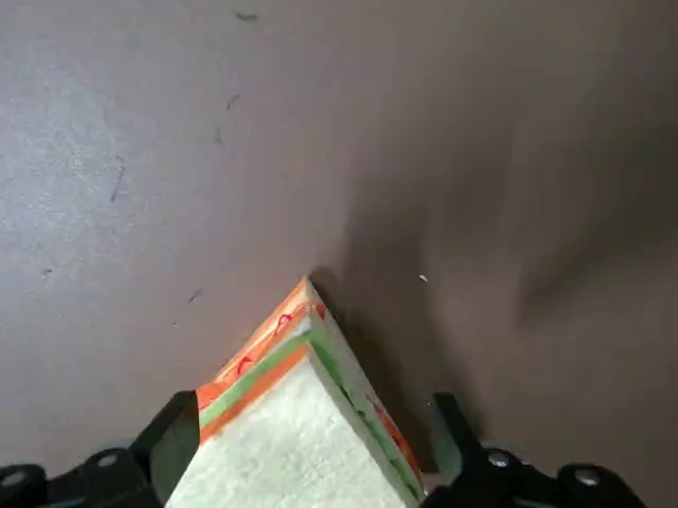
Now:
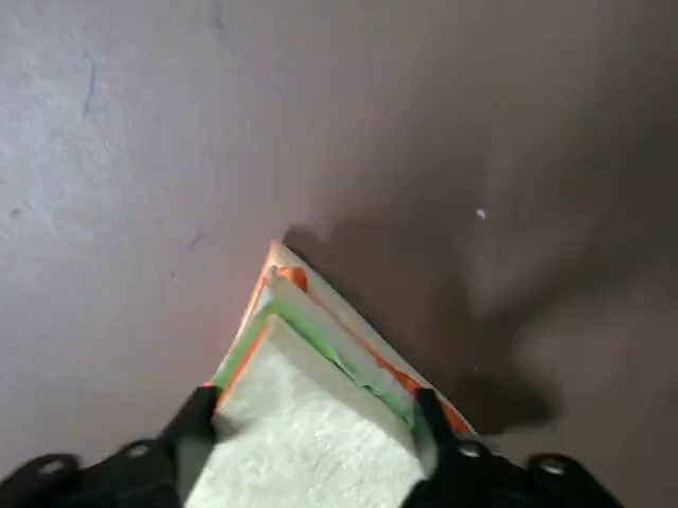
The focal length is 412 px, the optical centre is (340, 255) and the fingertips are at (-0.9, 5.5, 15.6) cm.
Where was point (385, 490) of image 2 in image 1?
[351, 504]
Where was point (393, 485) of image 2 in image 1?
[360, 500]
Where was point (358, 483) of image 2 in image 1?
[330, 495]
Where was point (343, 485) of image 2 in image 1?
[317, 495]
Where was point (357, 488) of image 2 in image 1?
[327, 500]
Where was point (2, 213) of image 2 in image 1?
[37, 271]
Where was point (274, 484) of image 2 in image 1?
[257, 489]
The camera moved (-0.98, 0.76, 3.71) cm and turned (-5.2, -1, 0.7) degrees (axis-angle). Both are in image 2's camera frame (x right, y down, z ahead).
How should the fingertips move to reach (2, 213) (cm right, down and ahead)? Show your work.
Same point in image 1: (37, 271)
Lens distortion: small
Without the rotation = (37, 271) rotated by (5.2, 1, -0.7) degrees = (48, 237)
Disparity in x = 48 − 2 = 46 px
Pixels from centre = 48 − 340 = -292 px
Depth = (focal length × move right − pixels from centre × move ahead) ÷ disparity = (412 × (-0.98) − (-292) × 3.71) ÷ 46 = (-403.76 − (-1083.32)) ÷ 46 = 679.56 ÷ 46 = 14.8 cm
Right of the camera = (x − centre x) × depth ÷ focal length = (2 − 340) × 14.8 ÷ 412 = -12.1 cm
Down from the camera = (y − centre y) × depth ÷ focal length = (213 − 255) × 14.8 ÷ 412 = -1.5 cm
Offset = (right, down, depth) − fingertips = (-12.1, -1.5, 14.8) − (-0.9, 5.5, 15.6) = (-11.2, -7.0, -0.8) cm
Would the fingertips close on that exact spot? no
